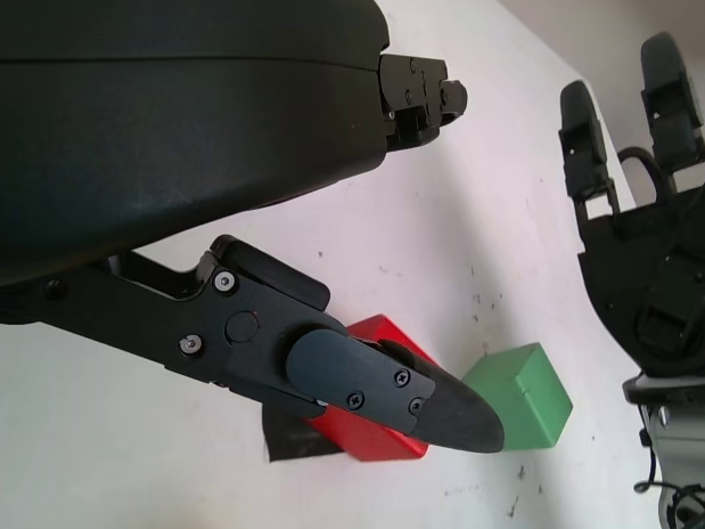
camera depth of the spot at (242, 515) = 19 cm.
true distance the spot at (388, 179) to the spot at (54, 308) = 28 cm.
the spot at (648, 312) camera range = 26 cm.
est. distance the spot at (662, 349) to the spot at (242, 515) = 24 cm.
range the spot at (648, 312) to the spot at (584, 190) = 9 cm.
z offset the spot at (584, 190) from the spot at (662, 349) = 5 cm.
